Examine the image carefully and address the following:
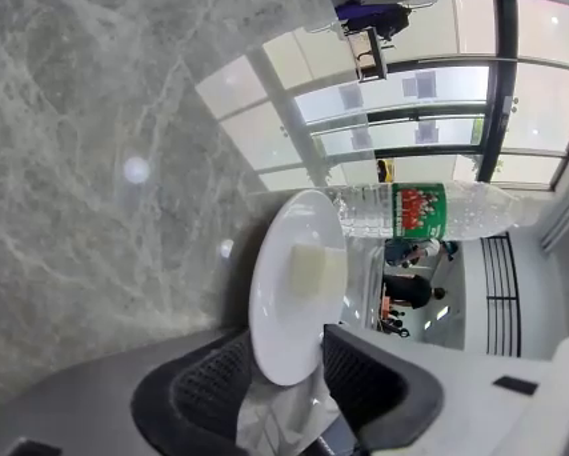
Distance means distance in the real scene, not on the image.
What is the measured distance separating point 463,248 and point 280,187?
517.4cm

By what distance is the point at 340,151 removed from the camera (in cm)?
26.2

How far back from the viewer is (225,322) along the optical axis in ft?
0.32

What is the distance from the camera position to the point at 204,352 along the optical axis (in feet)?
0.22

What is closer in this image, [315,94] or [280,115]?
[280,115]

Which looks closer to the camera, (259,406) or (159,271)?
(159,271)

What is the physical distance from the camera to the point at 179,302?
0.253 feet

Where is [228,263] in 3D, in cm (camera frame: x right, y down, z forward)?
(-2.9, 1.8, 10.1)

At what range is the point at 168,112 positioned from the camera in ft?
0.23

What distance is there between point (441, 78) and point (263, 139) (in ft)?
12.22

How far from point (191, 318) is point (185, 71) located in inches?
4.39

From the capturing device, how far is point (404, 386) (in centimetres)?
4.3

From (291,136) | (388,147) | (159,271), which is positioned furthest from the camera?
(388,147)

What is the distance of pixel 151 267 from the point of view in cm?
6.7

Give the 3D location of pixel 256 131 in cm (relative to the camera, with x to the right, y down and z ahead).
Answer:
(-1.7, -5.9, 11.6)

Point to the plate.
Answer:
(283, 302)

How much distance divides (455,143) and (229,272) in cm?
433.4

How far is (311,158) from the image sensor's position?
7.18 inches
